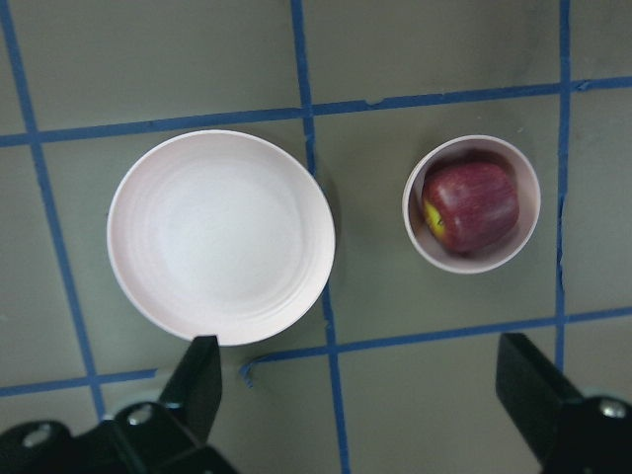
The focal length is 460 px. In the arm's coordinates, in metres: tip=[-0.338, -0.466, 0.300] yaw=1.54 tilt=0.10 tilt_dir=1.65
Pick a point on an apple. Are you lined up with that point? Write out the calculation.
Apple: at (470, 209)
Where the gripper would land: (313, 221)
Error right in the image ≈ 0.128 m
Error up in the image ≈ 0.014 m
Image right, in the arm's axes = (cos(yaw), sin(yaw)) = (cos(1.54), sin(1.54)) = (0.031, 1.000)
Image up, in the arm's axes = (-sin(yaw), cos(yaw)) = (-1.000, 0.031)
Move = error right * image right + error up * image up = 0.128 * (0.031, 1.000) + 0.014 * (-1.000, 0.031) = (-0.010, 0.128) m
Goal = tip + move = (-0.338, -0.466) + (-0.010, 0.128) = (-0.348, -0.338) m
Length of the move = sqrt((-0.010)^2 + 0.128^2) = 0.128 m
Lined up (within 0.02 m)? 0.128 >= 0.02, so no
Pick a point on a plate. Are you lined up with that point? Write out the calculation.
Plate: at (222, 237)
Where the gripper would land: (313, 221)
Error right in the image ≈ -0.084 m
Error up in the image ≈ -0.014 m
Image right, in the arm's axes = (cos(yaw), sin(yaw)) = (cos(1.54), sin(1.54)) = (0.031, 1.000)
Image up, in the arm's axes = (-sin(yaw), cos(yaw)) = (-1.000, 0.031)
Move = error right * image right + error up * image up = -0.084 * (0.031, 1.000) + (-0.014) * (-1.000, 0.031) = (0.011, -0.084) m
Goal = tip + move = (-0.338, -0.466) + (0.011, -0.084) = (-0.327, -0.550) m
Length of the move = sqrt(0.011^2 + (-0.084)^2) = 0.085 m
Lined up (within 0.02 m)? 0.085 >= 0.02, so no
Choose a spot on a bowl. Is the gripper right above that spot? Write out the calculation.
Bowl: at (472, 147)
Where the gripper would land: (313, 221)
Error right in the image ≈ 0.140 m
Error up in the image ≈ 0.064 m
Image right, in the arm's axes = (cos(yaw), sin(yaw)) = (cos(1.54), sin(1.54)) = (0.031, 1.000)
Image up, in the arm's axes = (-sin(yaw), cos(yaw)) = (-1.000, 0.031)
Move = error right * image right + error up * image up = 0.140 * (0.031, 1.000) + 0.064 * (-1.000, 0.031) = (-0.060, 0.142) m
Goal = tip + move = (-0.338, -0.466) + (-0.060, 0.142) = (-0.398, -0.324) m
Length of the move = sqrt((-0.060)^2 + 0.142^2) = 0.154 m
Lined up (within 0.02 m)? 0.154 >= 0.02, so no
